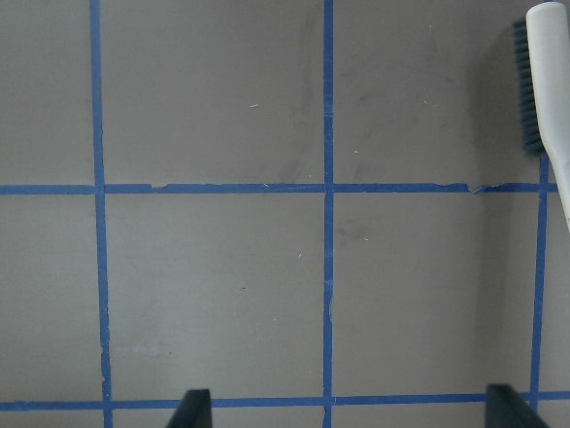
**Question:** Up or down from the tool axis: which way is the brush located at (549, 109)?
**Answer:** up

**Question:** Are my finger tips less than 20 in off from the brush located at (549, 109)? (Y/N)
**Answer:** Y

